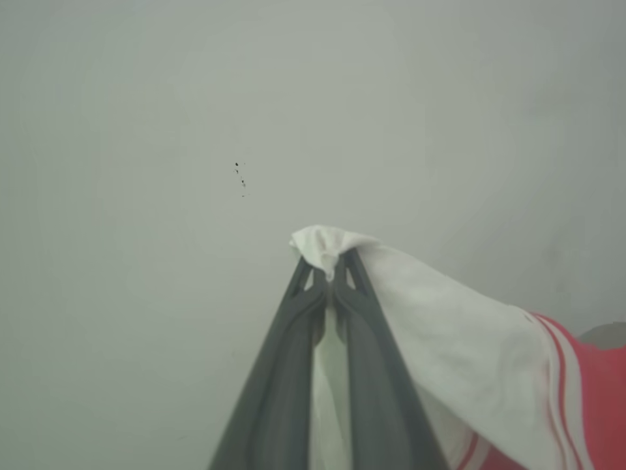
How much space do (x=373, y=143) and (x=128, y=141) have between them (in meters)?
0.356

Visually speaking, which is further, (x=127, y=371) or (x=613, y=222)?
(x=613, y=222)

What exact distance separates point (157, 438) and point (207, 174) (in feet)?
1.338

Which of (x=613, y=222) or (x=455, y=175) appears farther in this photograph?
(x=613, y=222)

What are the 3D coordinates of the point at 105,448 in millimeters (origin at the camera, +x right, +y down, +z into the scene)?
(-305, 314, 487)

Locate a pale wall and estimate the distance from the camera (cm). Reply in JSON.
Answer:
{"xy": [185, 163], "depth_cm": 45.5}

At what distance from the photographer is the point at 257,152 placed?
0.477 meters

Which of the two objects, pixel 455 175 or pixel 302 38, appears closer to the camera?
pixel 302 38

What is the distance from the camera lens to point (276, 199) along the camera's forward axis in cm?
49.5

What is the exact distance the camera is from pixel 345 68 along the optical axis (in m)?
0.491

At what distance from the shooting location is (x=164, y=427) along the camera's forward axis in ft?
1.653

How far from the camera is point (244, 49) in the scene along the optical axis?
17.71 inches

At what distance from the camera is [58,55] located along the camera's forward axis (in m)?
0.396

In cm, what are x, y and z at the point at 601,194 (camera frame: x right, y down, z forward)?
(68.9, -9.7, 68.9)

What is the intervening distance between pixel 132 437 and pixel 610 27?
122.2cm

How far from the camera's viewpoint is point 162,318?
1.572 ft

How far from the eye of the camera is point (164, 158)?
1.466ft

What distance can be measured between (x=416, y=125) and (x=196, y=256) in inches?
16.37
